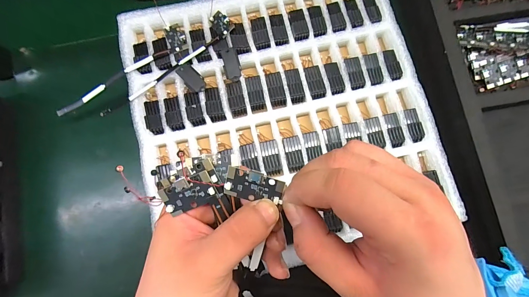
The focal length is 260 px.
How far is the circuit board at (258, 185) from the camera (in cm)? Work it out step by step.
Opposite edges: (225, 177), (284, 192)
Physical size ~ 3.6 cm
Apparent size = sqrt((284 - 225)**2 + (192 - 177)**2) = 61 px
Distance = focal length * physical size / apparent size = 260 * 3.6 / 61 = 15.3 cm
